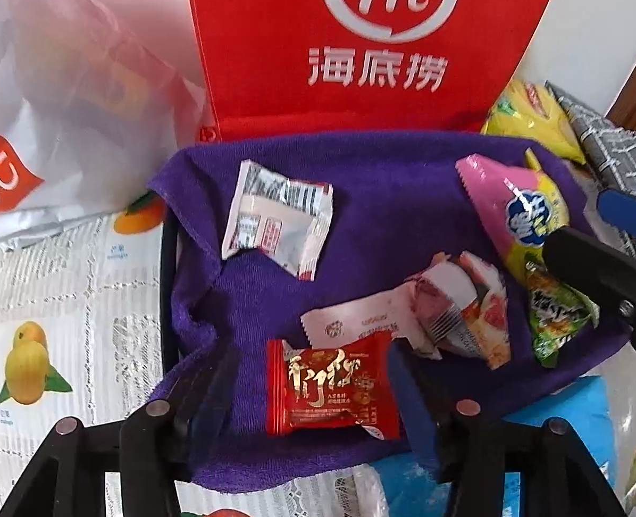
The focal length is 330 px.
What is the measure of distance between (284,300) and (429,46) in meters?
0.190

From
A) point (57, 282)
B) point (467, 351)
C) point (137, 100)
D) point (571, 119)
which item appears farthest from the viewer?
point (571, 119)

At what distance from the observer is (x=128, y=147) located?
0.592ft

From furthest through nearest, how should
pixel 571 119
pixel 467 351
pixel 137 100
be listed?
pixel 571 119 → pixel 137 100 → pixel 467 351

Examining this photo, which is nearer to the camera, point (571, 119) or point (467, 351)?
point (467, 351)

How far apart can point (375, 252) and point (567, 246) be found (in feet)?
0.463

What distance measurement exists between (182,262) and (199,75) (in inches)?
7.64

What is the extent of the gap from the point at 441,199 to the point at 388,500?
21.3 cm

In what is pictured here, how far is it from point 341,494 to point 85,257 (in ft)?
0.789

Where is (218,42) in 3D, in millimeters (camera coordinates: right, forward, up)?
(-57, 152, 125)

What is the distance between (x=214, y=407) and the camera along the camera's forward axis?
8.4cm

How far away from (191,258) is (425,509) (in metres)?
0.189

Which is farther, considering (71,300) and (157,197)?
(157,197)

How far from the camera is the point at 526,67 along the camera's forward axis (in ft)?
1.019

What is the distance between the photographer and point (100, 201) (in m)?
0.197

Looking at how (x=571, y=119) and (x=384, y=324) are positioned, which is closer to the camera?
(x=384, y=324)

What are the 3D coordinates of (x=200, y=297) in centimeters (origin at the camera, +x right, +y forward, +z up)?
(-7.0, 18.5, -2.3)

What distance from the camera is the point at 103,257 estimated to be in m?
0.204

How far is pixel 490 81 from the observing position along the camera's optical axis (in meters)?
0.194

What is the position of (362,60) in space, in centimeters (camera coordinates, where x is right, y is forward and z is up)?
(2.9, 17.9, 12.6)

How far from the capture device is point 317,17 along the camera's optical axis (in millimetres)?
149

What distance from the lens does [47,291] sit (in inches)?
7.41

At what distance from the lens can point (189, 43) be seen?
23.5 centimetres
